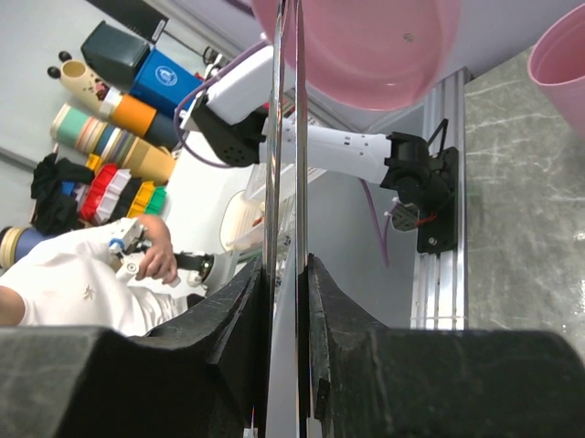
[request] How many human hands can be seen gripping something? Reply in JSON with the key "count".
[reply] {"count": 1}
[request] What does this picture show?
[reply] A tilted view past a gripper's long metal fingers shows pink containers, a white and black robot arm mounted on a metal rail, a grey tabletop, and a person in white near a group of colourful containers.
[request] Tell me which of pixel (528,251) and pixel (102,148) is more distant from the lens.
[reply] Pixel (102,148).
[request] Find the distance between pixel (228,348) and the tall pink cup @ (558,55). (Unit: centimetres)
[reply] 51.7 cm.
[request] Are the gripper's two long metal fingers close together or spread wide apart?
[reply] The two metal fingers are close together, with only a narrow gap between them.
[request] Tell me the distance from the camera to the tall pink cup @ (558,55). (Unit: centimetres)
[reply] 41.3 cm.
